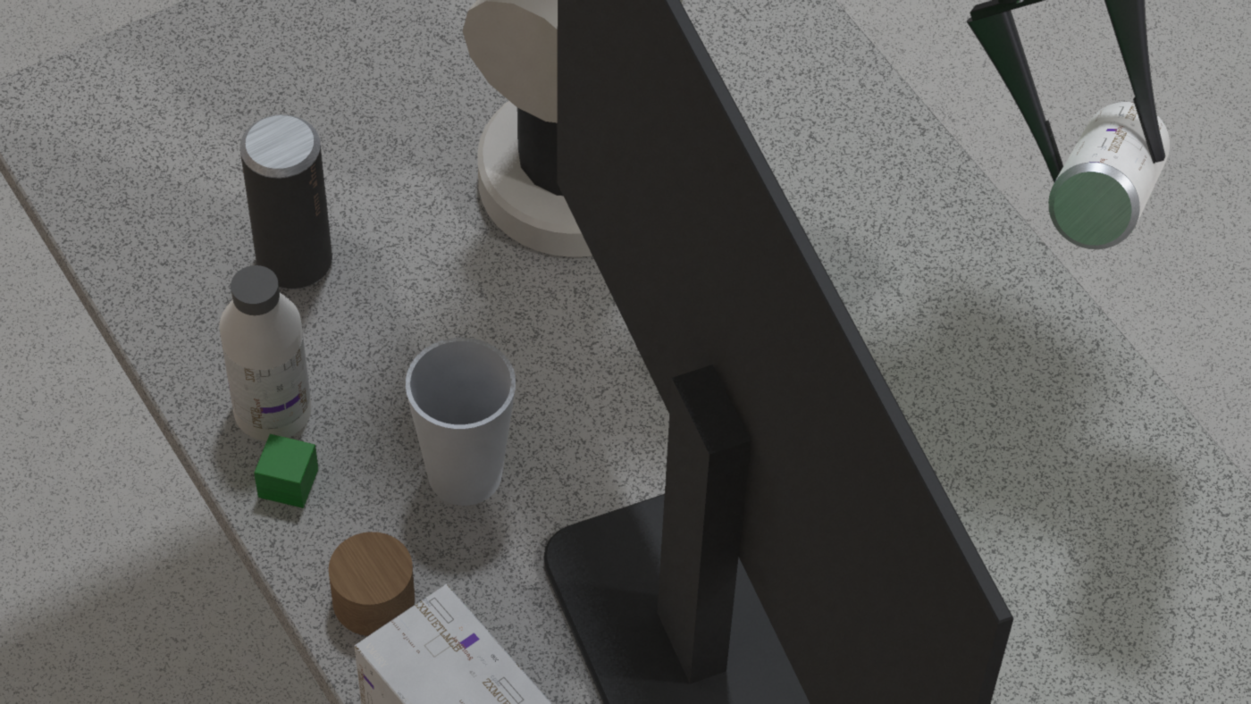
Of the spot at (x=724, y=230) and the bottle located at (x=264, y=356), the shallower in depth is the spot at (x=724, y=230).
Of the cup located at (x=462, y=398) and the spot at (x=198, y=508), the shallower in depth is the cup located at (x=462, y=398).
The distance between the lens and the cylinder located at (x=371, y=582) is 1.80 m.
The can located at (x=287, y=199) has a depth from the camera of 1.89 m.
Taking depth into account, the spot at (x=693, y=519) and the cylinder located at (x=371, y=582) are 0.25 m apart.
